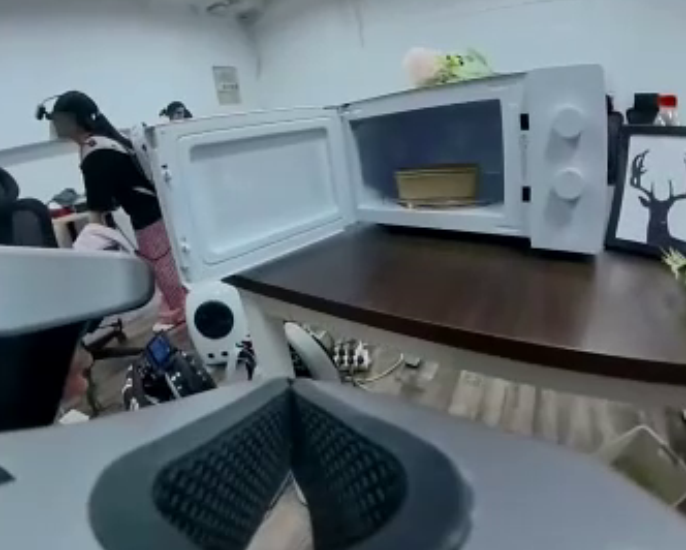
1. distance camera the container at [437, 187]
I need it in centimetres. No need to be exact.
57 centimetres
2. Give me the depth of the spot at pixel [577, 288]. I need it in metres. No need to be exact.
0.34 metres
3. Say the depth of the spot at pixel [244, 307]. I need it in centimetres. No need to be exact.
55 centimetres
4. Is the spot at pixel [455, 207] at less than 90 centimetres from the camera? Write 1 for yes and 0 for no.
1
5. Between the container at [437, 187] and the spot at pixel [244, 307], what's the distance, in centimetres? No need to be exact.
42 centimetres
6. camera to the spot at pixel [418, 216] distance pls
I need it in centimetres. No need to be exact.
55 centimetres
